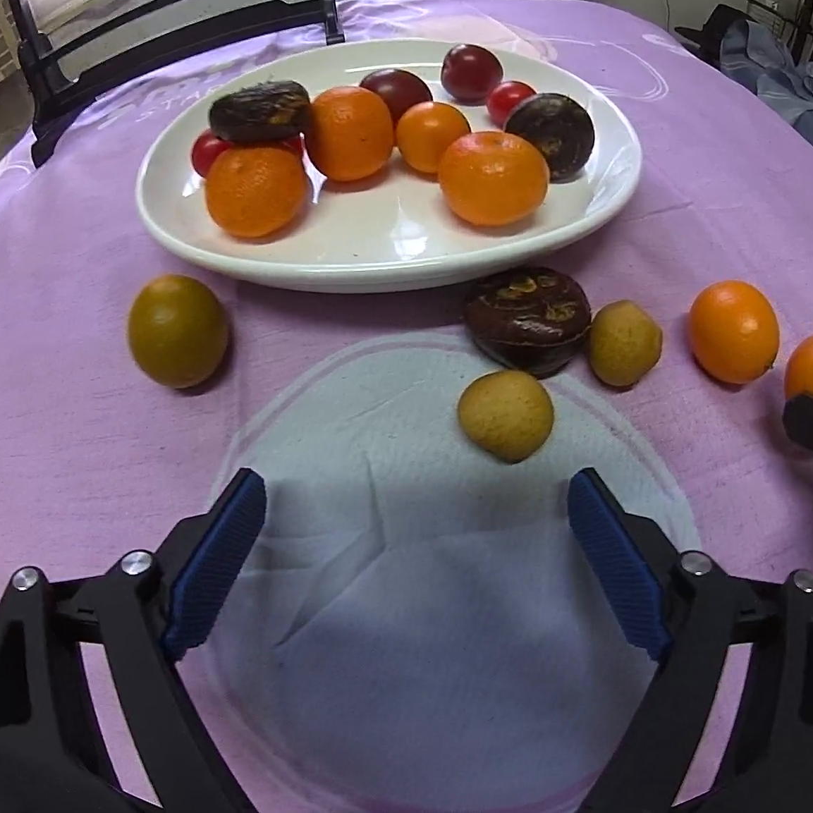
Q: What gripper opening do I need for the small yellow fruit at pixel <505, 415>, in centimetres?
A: 2.7 centimetres
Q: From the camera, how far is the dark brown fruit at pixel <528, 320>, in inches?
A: 5.1 inches
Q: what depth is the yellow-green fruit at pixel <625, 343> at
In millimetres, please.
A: 124 millimetres
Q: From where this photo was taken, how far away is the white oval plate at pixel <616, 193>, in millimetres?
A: 143 millimetres
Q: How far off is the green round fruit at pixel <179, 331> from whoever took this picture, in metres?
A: 0.125 metres
